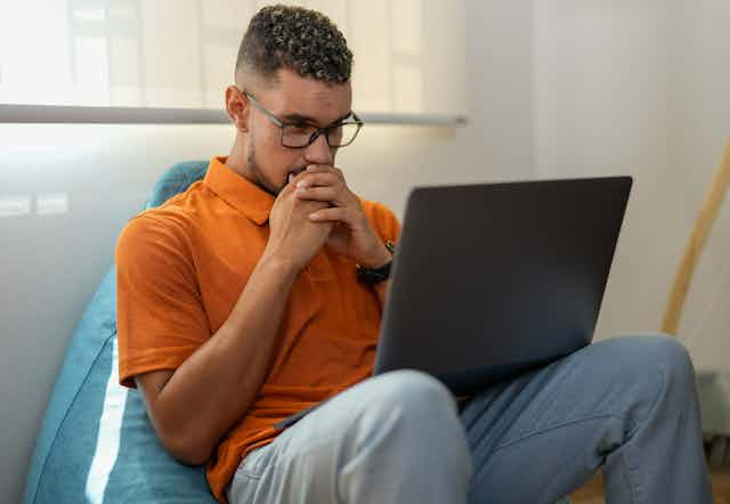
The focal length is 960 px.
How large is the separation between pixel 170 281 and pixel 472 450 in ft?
1.60

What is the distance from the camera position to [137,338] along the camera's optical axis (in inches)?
49.0

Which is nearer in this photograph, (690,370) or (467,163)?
(690,370)

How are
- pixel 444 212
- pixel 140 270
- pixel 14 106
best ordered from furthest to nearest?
pixel 14 106
pixel 140 270
pixel 444 212

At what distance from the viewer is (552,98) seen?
8.79 ft

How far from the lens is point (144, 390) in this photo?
124cm

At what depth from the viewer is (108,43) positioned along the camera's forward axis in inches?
65.4

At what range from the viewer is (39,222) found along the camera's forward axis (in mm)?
1621

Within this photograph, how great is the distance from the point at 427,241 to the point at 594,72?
1781 mm

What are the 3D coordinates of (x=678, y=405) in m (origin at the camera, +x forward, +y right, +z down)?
(1.24, 0.41, 0.20)

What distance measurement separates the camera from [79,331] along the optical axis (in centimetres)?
161

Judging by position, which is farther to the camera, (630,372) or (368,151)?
(368,151)

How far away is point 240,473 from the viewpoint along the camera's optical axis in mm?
1224

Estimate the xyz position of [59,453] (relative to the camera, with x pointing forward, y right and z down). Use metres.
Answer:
(1.43, -0.46, 0.30)

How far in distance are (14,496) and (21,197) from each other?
501mm

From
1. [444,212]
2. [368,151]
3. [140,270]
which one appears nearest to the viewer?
[444,212]

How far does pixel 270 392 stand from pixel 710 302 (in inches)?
64.8

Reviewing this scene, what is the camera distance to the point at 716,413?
243cm

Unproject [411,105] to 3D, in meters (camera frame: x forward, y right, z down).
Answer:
(2.31, 0.11, -0.35)

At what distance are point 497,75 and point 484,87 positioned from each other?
60mm

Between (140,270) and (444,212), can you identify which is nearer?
(444,212)

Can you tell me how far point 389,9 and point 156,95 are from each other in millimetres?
722

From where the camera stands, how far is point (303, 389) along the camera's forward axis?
1.34 metres
